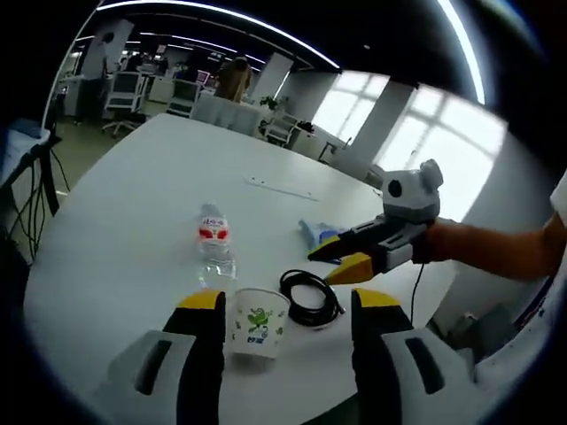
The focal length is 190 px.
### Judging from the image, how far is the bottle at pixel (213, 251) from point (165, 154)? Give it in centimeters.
41.3

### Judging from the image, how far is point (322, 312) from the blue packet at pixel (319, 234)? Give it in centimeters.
24.1

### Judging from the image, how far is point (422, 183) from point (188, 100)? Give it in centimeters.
287.6

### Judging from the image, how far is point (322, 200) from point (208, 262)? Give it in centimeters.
56.0

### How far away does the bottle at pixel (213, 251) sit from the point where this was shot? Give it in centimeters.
23.4

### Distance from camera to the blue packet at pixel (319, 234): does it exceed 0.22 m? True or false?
True.

